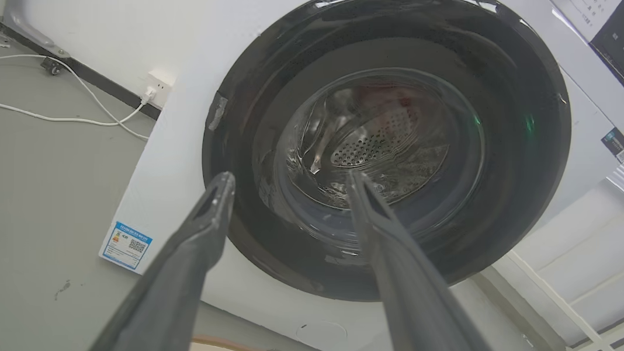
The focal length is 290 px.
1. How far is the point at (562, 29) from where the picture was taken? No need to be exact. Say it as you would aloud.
Three hundred eighty-three millimetres
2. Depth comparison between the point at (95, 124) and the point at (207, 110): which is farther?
The point at (95, 124)
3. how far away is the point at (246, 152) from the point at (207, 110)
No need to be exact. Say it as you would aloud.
Eighty-three millimetres
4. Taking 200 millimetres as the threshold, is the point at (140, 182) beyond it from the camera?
Yes
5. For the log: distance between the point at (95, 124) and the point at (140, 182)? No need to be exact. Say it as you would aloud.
Five hundred eighty-eight millimetres
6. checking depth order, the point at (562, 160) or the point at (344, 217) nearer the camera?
The point at (562, 160)
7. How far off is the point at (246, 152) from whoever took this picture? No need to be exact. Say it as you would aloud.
Four hundred twenty-four millimetres
